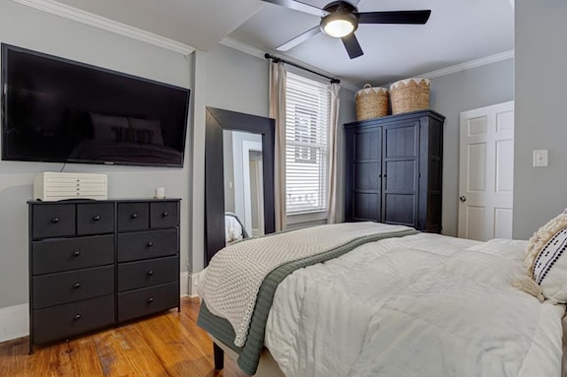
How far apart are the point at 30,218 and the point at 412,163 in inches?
147

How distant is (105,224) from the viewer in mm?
2107

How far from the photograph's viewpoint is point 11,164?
201 cm

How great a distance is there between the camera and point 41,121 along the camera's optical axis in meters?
2.01

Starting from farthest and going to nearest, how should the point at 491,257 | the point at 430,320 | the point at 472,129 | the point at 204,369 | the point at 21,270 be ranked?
the point at 472,129, the point at 21,270, the point at 204,369, the point at 491,257, the point at 430,320

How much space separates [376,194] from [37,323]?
12.0 ft

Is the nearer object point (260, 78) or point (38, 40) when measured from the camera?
point (38, 40)

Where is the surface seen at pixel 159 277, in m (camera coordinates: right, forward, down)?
(-1.02, 2.37, 0.73)

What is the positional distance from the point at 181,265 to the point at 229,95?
6.05 ft

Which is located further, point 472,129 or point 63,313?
point 472,129

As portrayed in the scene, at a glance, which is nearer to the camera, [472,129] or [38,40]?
[38,40]

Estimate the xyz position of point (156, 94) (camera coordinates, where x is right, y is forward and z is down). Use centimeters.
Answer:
(-112, 250, -83)

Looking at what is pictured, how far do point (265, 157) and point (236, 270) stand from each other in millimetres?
2144

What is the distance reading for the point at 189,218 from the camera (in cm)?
286

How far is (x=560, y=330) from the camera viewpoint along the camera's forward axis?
2.50ft

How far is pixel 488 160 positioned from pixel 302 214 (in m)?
2.31

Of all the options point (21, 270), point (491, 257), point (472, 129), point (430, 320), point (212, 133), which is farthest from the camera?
point (472, 129)

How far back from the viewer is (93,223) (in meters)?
2.05

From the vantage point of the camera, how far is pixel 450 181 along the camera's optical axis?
377cm

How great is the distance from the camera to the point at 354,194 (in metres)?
4.27

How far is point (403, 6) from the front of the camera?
2.45 m

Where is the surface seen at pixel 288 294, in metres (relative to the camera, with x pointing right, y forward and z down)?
(0.02, 1.13, 0.42)

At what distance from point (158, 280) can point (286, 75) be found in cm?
275
